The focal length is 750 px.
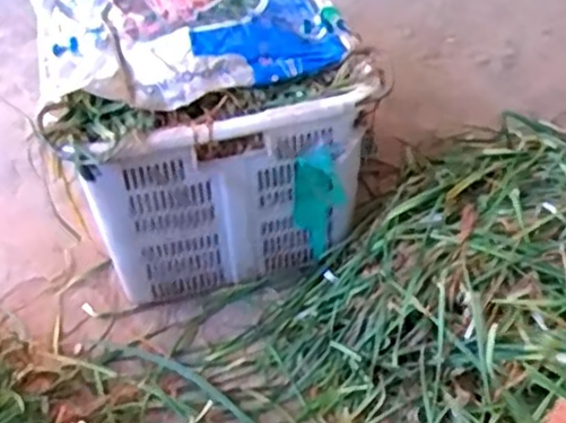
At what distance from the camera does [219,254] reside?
1.153 meters

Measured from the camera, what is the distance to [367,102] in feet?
3.385

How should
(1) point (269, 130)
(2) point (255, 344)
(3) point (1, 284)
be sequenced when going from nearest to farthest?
(1) point (269, 130) → (2) point (255, 344) → (3) point (1, 284)

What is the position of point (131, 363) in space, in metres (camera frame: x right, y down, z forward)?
(-0.221, 0.223, 1.111)

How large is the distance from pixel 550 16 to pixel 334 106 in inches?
38.18

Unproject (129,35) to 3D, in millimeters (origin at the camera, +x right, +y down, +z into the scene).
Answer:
(-222, -255, 1104)

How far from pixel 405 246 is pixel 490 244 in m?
0.136

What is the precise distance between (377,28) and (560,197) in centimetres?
84.1

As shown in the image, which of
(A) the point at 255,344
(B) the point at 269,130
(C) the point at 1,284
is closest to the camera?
(B) the point at 269,130

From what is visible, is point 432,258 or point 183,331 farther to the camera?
point 183,331

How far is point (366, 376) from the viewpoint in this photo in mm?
1031

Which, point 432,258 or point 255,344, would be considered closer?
point 432,258

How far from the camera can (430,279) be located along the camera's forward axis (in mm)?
1016

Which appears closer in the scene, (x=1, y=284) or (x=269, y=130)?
(x=269, y=130)

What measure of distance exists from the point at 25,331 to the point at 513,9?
1309 millimetres

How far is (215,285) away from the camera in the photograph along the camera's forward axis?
46.79 inches

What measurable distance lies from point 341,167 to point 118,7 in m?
0.427

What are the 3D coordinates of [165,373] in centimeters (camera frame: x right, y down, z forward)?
(-16.9, 23.4, 109.3)

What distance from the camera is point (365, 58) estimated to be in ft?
3.451

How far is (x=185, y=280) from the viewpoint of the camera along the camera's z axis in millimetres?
1171

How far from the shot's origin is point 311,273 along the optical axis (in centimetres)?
121.5

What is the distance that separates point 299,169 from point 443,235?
0.221 m

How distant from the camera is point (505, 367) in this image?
95.7 centimetres
